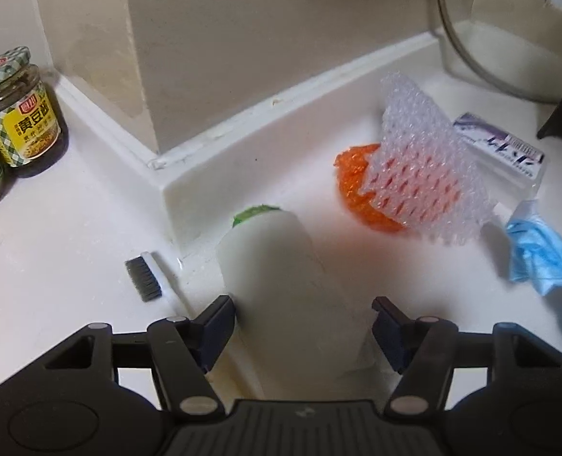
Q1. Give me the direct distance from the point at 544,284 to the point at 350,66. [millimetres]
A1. Around 194 millimetres

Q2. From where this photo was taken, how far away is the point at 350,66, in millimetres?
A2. Around 239 millimetres

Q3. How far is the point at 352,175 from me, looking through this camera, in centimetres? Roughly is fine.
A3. Around 20 centimetres

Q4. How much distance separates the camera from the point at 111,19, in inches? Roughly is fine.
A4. Around 5 inches

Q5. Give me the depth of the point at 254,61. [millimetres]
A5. Around 177 millimetres

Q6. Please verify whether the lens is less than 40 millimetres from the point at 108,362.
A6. No

